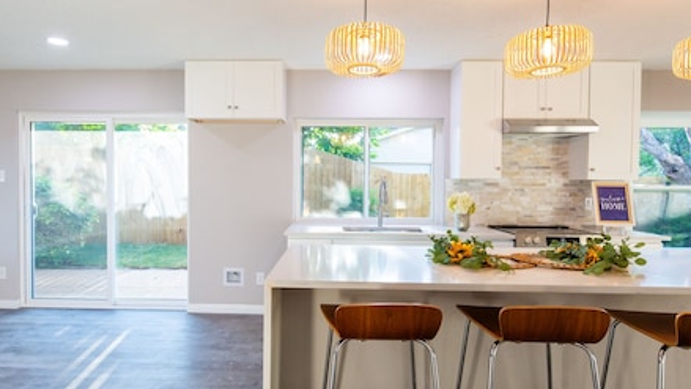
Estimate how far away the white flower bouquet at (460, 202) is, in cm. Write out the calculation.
Opposite edges: (447, 204), (476, 204)
Actual size ≈ 24.9 cm
Apparent size = 476 − 447 = 29 px
Focal length ≈ 440 px
Distance from the camera = focal length × actual size / apparent size = 440 × 24.9 / 29 = 377.8 cm
